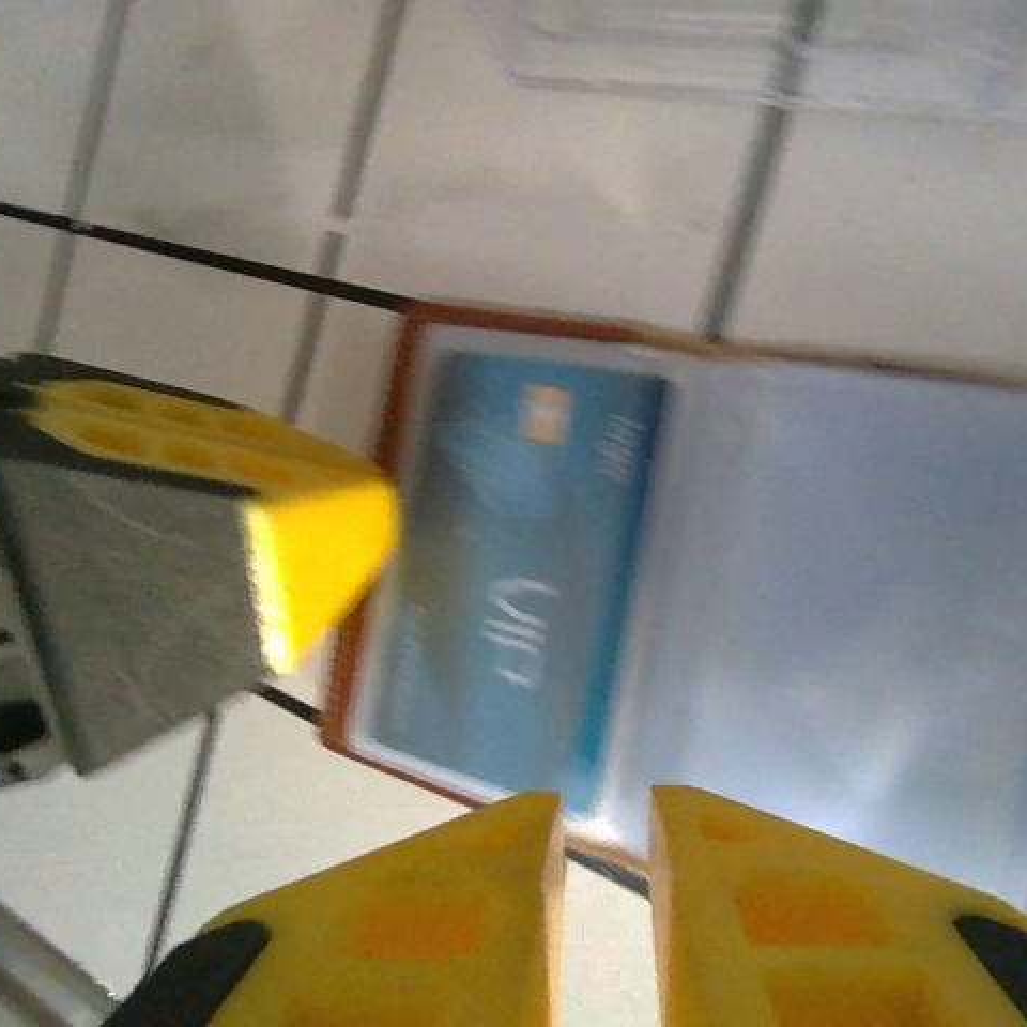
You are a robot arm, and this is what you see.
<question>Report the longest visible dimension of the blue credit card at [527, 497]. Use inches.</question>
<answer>approx. 3.4 inches</answer>
